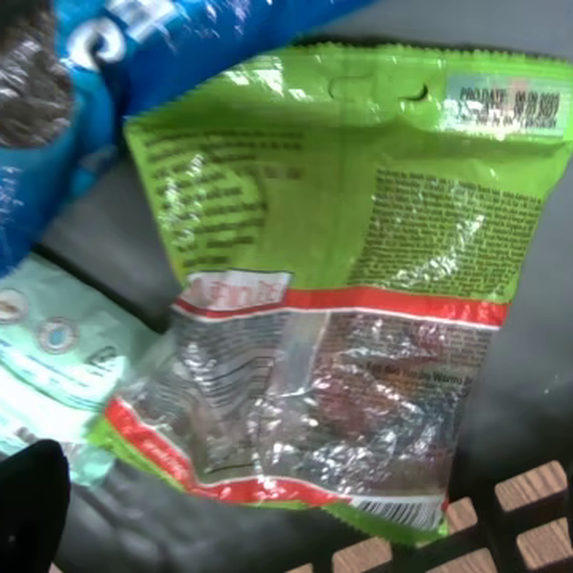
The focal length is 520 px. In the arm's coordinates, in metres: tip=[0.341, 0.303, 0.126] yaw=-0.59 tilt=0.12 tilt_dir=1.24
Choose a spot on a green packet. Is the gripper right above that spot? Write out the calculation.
Green packet: at (341, 287)
Where the gripper would land: (314, 322)
Gap right in the image ≈ 0.008 m
Gap up in the image ≈ 0.011 m
Image right, in the arm's axes = (cos(yaw), sin(yaw)) = (cos(-0.59), sin(-0.59)) = (0.831, -0.556)
Image up, in the arm's axes = (-sin(yaw), cos(yaw)) = (0.556, 0.831)
Move = gap right * image right + gap up * image up = 0.008 * (0.831, -0.556) + 0.011 * (0.556, 0.831) = (0.013, 0.005) m
New position = tip + move = (0.341, 0.303) + (0.013, 0.005) = (0.354, 0.308) m
Distance to move = sqrt(0.013^2 + 0.005^2) = 0.014 m
Lined up (within 0.02 m)? 0.014 < 0.02, so yes
